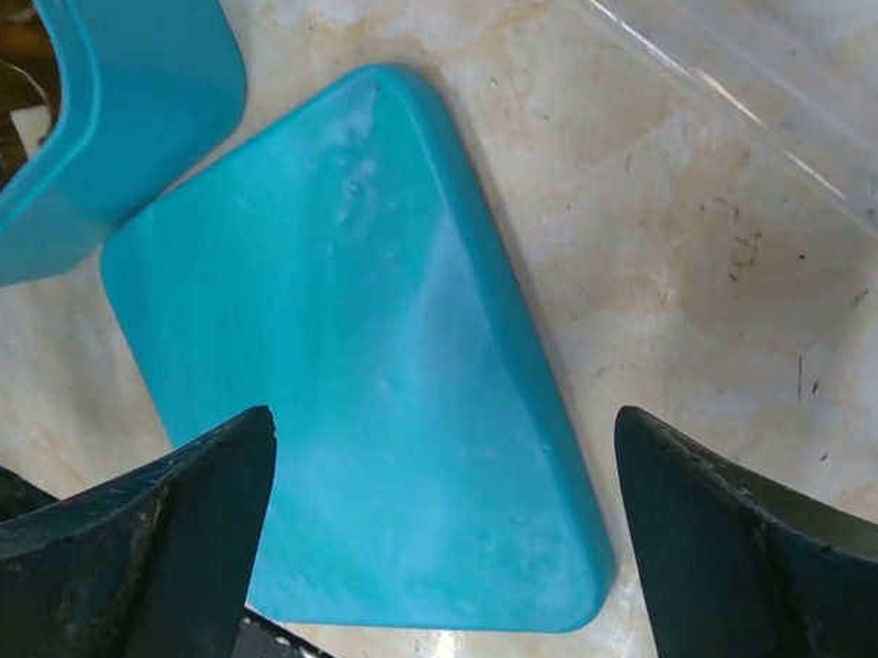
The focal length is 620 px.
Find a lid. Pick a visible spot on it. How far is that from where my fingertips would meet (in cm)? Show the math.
Where the fingertips would meet: at (446, 419), depth ≈ 14.9 cm
Lid: at (312, 285), depth ≈ 20.8 cm
Ahead = object depth − fingertip depth = 20.8 − 14.9 = 5.9 cm
Right of the fingertips ≈ -4.6 cm
Down from the fingertips ≈ -3.7 cm
Total distance = √(ahead² + right² + down²) = √(5.9² + (-4.6)² + (-3.7)²) = 8.3 cm
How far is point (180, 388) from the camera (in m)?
0.264
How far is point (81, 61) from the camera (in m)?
0.164
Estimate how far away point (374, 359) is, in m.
0.203
